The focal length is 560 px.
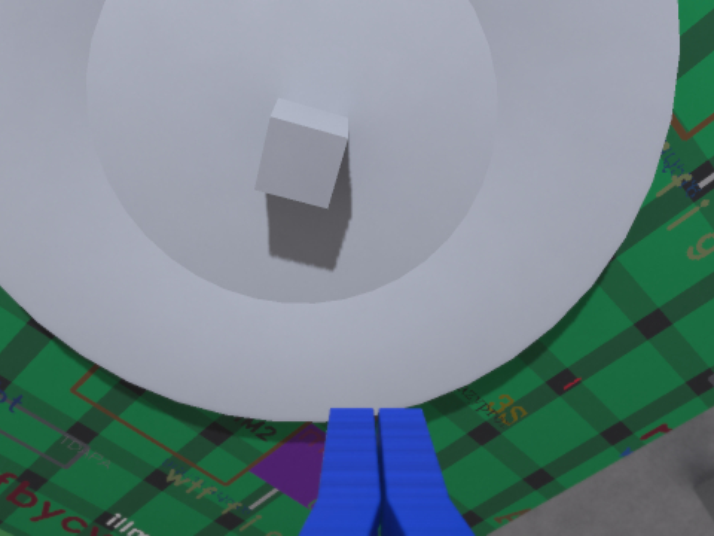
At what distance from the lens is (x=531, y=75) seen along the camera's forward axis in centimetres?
18.6

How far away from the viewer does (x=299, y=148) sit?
0.574 ft

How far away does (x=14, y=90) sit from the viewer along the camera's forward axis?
182 mm

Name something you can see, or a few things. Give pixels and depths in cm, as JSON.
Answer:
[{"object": "cube", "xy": [302, 154], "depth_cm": 17.6}, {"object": "plate", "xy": [264, 289], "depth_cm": 22.9}]

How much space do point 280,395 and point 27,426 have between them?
13.1 centimetres

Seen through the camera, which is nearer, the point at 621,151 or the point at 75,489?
the point at 621,151

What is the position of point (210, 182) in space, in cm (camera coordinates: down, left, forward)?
(-3.1, 5.4, 20.6)

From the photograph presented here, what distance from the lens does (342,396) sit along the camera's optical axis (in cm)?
24.2

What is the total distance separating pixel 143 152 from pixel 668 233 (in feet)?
0.668

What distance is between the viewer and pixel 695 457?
4.453 feet

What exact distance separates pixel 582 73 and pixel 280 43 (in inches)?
3.87

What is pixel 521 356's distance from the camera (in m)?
0.254

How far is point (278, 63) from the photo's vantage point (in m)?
0.186

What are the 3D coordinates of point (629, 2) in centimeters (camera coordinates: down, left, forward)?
(-7.9, -8.1, 16.8)

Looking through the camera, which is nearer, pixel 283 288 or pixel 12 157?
pixel 12 157

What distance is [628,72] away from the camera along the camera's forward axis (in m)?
0.179

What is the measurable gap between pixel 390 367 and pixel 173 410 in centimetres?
10.9
